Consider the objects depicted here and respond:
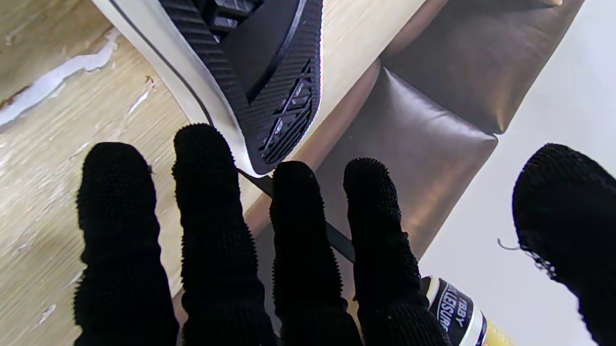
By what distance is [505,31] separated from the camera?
57.3 centimetres

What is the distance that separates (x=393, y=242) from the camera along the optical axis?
0.361ft

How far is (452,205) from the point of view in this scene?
1.631ft

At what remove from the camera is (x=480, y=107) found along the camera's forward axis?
1.761 ft

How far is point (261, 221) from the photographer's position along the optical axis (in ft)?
1.544

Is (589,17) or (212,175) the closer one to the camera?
(212,175)

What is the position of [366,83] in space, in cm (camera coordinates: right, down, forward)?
(8.6, -13.2, 53.7)

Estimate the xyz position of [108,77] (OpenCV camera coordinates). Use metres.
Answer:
(-0.080, -0.039, 0.145)

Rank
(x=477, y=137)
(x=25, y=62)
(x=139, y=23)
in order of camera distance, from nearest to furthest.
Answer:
(x=139, y=23)
(x=25, y=62)
(x=477, y=137)

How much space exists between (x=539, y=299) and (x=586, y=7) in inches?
18.53

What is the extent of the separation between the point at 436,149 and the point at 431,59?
0.146 metres

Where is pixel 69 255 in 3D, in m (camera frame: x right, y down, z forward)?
(-0.133, 0.046, 0.200)

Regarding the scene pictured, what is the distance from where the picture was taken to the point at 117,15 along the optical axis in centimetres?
8.4

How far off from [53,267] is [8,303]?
0.025 m

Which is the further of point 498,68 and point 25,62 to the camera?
point 498,68

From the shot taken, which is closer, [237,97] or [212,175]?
[212,175]

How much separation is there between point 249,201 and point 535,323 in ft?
1.273

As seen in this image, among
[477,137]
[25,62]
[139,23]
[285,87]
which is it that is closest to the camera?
[139,23]

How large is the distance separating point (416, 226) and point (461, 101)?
201 mm

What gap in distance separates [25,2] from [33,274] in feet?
0.470

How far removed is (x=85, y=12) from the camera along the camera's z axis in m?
0.119

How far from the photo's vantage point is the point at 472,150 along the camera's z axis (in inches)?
20.42

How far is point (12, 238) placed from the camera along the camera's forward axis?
154 millimetres
